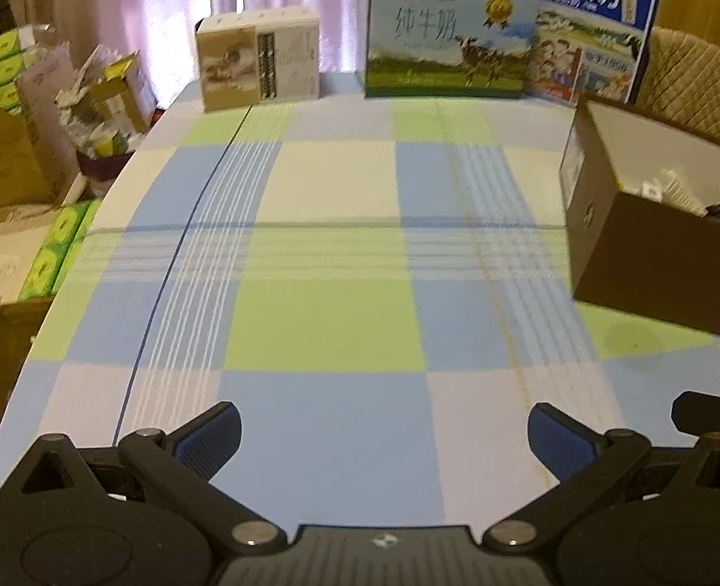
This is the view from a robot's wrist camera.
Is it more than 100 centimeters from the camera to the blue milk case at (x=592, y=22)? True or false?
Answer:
False.
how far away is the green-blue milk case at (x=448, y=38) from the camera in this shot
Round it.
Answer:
59 centimeters.
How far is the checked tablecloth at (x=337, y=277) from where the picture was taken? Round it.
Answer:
38 centimeters.
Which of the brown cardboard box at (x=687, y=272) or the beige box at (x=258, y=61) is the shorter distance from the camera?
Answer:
The brown cardboard box.
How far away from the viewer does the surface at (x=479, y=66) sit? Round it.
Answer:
63 centimeters.
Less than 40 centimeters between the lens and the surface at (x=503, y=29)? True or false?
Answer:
False.
